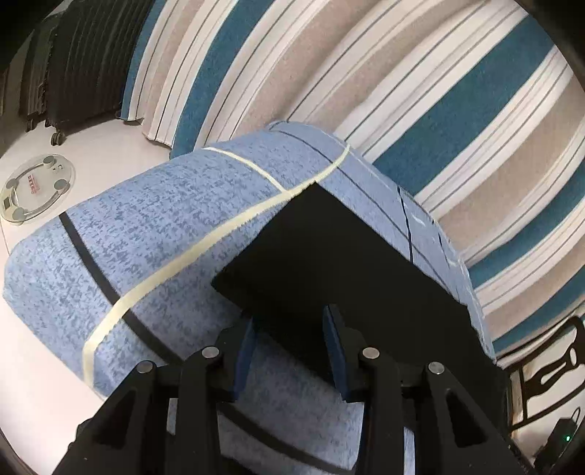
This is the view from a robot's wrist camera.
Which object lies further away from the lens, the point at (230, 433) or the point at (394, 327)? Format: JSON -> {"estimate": "point at (394, 327)"}
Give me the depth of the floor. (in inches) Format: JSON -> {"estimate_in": 21.1}
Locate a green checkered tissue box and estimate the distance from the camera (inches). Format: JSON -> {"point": null, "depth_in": null}
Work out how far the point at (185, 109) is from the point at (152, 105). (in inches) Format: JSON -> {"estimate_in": 8.4}
